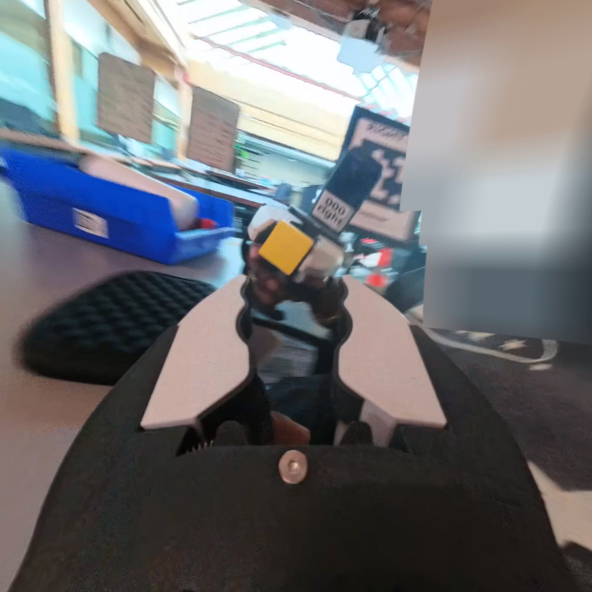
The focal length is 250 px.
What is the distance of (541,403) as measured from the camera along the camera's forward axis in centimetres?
12.5

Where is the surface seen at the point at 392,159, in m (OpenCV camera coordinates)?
(0.239, -0.337, 0.615)

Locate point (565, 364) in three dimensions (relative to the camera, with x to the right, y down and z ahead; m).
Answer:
(0.145, 0.037, 0.134)

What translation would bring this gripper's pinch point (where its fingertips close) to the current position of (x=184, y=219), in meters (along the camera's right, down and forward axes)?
(-0.217, -0.138, 0.340)

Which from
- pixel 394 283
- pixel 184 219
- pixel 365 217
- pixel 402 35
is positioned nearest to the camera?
pixel 394 283

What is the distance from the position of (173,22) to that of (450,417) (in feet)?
22.327

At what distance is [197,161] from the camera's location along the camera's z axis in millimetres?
1347

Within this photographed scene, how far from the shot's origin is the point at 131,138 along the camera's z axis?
1.255 meters

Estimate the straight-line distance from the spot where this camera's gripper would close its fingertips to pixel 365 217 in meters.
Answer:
0.533

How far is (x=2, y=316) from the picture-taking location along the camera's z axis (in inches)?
8.17

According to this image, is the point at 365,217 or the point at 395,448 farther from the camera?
the point at 365,217

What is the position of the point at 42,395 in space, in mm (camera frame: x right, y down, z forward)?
(-159, 62, 155)

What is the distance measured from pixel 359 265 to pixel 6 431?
1.891ft

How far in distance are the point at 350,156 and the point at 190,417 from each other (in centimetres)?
25.9

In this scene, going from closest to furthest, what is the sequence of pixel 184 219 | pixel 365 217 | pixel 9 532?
pixel 9 532, pixel 184 219, pixel 365 217

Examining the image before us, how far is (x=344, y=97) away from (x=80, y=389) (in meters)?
5.851

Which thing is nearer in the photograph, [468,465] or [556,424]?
[468,465]

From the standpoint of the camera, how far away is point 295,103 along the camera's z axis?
461.9 cm

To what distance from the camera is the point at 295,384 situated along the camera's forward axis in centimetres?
21.7

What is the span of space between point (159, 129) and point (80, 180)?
6.037 m

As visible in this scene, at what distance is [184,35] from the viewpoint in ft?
14.892

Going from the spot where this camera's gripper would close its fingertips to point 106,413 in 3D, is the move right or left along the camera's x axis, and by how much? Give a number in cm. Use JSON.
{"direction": "left", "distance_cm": 4.7}

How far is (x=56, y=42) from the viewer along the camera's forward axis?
3106 mm

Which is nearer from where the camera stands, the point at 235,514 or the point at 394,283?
the point at 235,514

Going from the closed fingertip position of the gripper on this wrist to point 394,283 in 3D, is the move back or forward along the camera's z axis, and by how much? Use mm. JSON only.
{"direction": "forward", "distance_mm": 197}

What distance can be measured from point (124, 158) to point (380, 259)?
3.855 m

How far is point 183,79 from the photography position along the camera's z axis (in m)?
4.851
